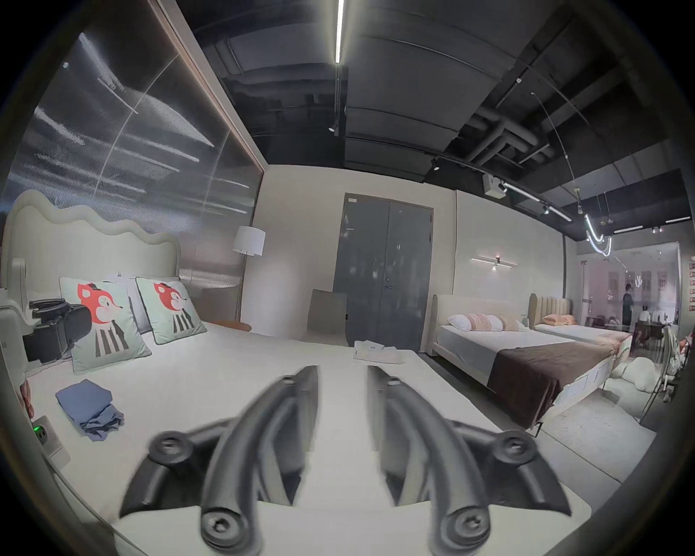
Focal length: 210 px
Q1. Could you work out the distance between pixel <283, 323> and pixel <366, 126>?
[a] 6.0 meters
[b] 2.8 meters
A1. [b]

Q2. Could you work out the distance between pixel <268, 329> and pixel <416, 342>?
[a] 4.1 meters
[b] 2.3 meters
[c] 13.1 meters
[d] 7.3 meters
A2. [b]

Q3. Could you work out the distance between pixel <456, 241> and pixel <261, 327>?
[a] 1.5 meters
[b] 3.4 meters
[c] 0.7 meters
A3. [b]

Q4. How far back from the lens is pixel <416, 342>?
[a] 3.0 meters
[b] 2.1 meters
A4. [a]

